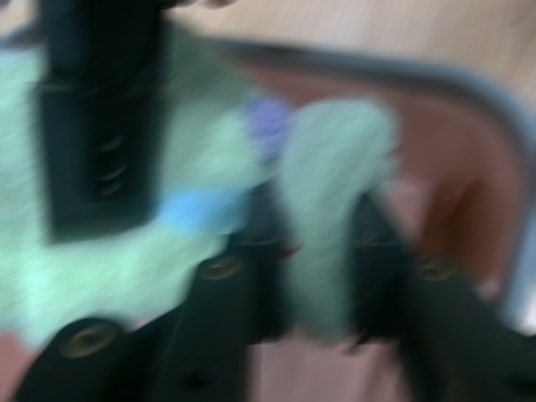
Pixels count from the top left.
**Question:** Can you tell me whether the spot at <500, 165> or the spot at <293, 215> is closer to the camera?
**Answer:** the spot at <293, 215>

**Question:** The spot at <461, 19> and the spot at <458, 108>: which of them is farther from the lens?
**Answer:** the spot at <461, 19>

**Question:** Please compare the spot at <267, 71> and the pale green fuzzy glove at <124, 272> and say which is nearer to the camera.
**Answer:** the pale green fuzzy glove at <124, 272>

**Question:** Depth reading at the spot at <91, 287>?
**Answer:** 0.099 m

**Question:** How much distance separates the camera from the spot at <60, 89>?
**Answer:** 0.072 m

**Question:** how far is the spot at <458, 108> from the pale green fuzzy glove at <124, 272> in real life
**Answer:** 0.112 m

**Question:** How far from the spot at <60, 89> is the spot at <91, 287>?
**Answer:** 0.053 m

